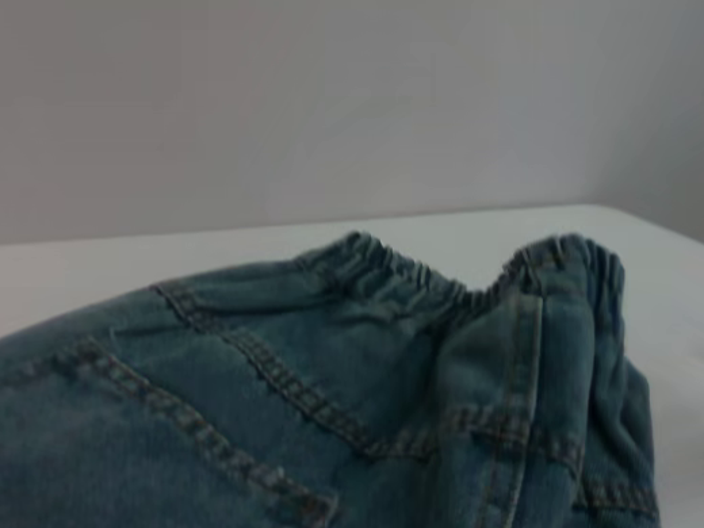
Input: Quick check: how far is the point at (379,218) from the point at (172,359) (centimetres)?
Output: 29.4
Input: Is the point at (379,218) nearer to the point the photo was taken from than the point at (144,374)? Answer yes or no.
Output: No.
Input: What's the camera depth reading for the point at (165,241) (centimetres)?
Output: 50.2
